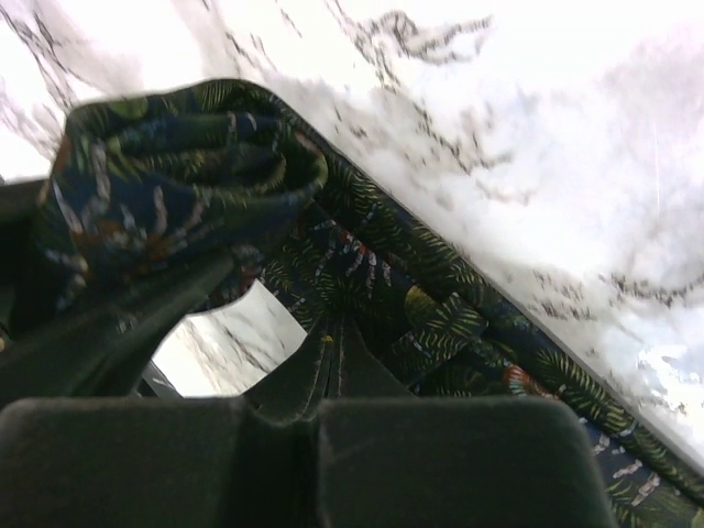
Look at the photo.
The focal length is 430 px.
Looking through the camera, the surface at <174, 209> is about 8 cm away.
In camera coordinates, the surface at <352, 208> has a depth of 13 cm.
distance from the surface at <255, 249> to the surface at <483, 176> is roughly 6 cm
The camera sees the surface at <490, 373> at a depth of 12 cm.
